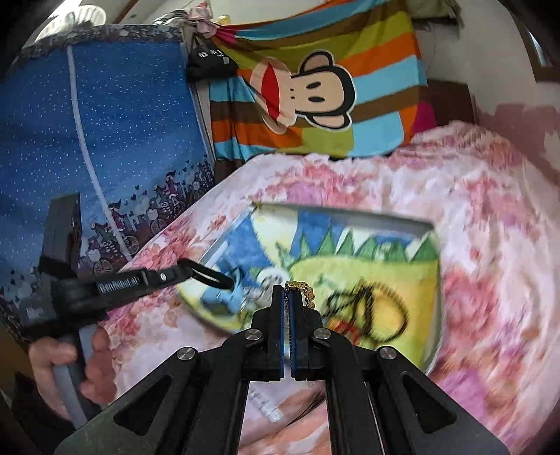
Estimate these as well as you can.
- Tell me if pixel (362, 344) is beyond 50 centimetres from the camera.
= No.
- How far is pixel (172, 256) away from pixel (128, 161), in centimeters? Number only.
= 68.0
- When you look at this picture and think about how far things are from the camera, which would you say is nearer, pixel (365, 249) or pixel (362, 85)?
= pixel (365, 249)
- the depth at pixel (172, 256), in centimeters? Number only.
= 44.5
